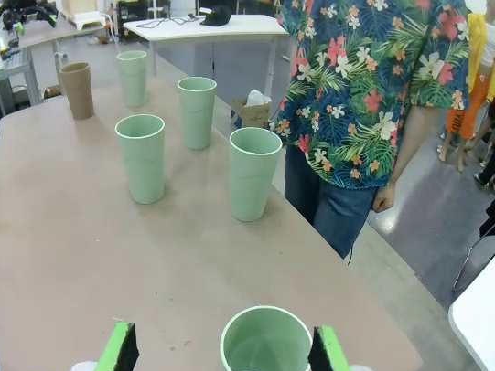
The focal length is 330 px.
If the tan cup seen at (75, 73) slid sideways at a constant speed, which way, left or right, would get it out of the photo sooner?
left

To move the mint cup seen at (145, 164) closer to the middle of the picture, which way would it have to go, right or left?
right

Seen through the back of a slide of this image, which side holds the tan cup seen at (75, 73), left or right?
right

A puck slides from the mint cup seen at (145, 164) horizontally toward the right border of the image. Will it go over the image's central vertical line?
yes

